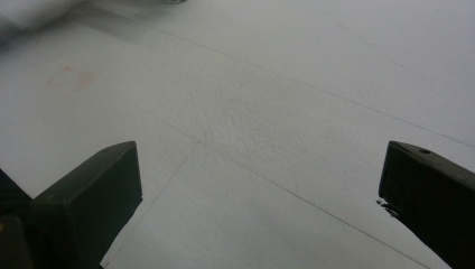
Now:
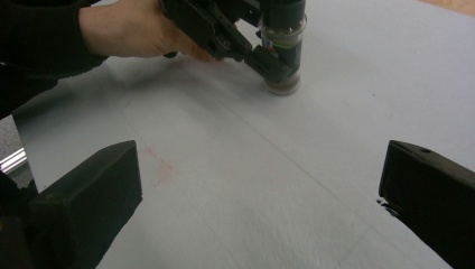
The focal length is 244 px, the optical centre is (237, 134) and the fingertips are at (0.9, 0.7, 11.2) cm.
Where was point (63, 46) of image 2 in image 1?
out of view
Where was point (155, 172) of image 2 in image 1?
[75, 80]
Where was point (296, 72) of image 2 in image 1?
out of view
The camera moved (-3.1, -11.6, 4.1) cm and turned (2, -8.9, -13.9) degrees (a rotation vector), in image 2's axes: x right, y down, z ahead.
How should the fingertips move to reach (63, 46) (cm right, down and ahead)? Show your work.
In image 1: out of view, so can't triangulate
Depth ~ 24.0 cm
Right of the camera ~ -17.3 cm
Down from the camera ~ -8.7 cm
From the fingertips = (right, down, depth) - fingertips = (-17.3, -8.7, 24.0) - (0.9, 0.7, 11.2) = (-18.2, -9.4, 12.8) cm
Is that point where the fingertips would close? no
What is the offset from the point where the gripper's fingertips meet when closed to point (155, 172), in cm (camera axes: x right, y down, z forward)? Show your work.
In image 1: (75, 80)
Lens distortion: small
Corrected for the turn = (75, 80) rotated by (-2, 8.9, 13.9) degrees = (140, 63)
Shift in y = 63 - 172 = -109 px
Pixels from centre = 63 - 134 = -71 px
Depth = (focal length * move down - pixels from centre * move ahead) / shift = (244 * (-11.6) - (-71) * 4.1) / (-109) = (-2830.4 - (-291.1)) / (-109) = -2539.3 / (-109) = 23.3 cm
Right of the camera = (x - centre x) * depth / focal length = (155 - 237) * 23.3 / 244 = -7.8 cm
Down from the camera = (y - centre y) * depth / focal length = (172 - 134) * 23.3 / 244 = 3.6 cm
From the fingertips = (right, down, depth) - fingertips = (-7.8, 3.6, 23.3) - (0.9, 0.7, 11.2) = (-8.7, 2.9, 12.1) cm
Is that point where the fingertips would close? no
